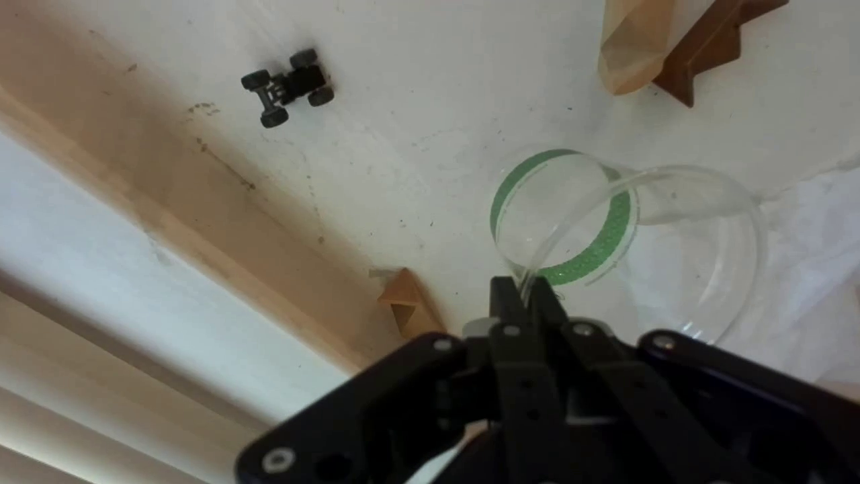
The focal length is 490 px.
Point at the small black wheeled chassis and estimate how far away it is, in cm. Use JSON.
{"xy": [291, 87], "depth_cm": 24.2}
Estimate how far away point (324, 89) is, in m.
0.248
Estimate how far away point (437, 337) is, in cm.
12.1
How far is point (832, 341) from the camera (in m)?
0.338
